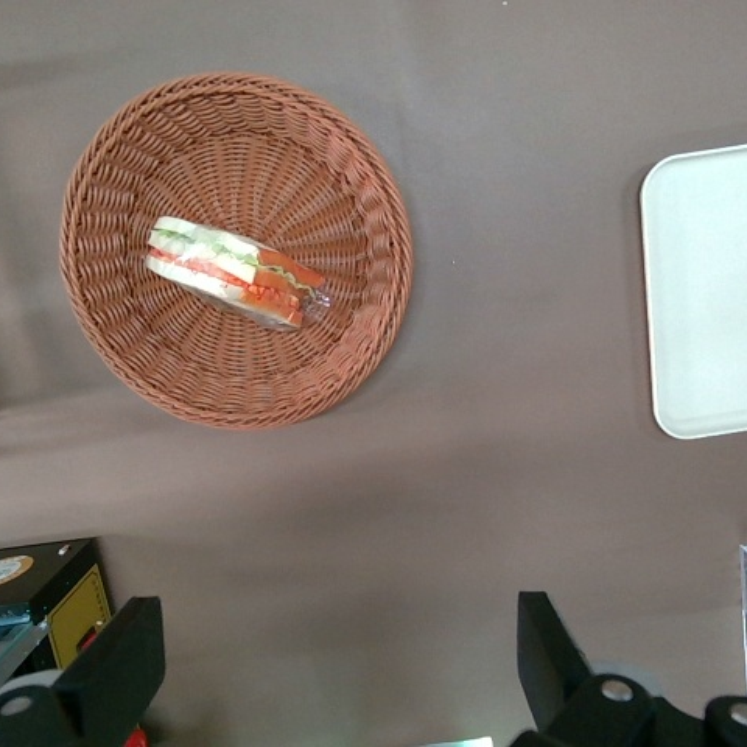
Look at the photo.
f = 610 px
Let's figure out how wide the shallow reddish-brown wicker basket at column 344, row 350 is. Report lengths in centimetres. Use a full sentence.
The shallow reddish-brown wicker basket at column 344, row 350 is approximately 29.7 cm in width.
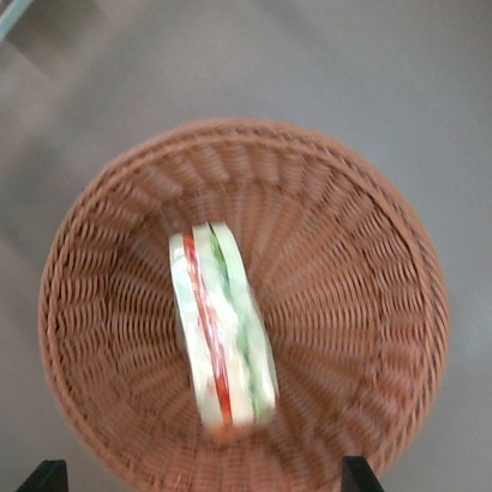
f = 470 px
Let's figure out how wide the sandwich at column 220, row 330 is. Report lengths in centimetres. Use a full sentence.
The sandwich at column 220, row 330 is approximately 5.5 cm in width.
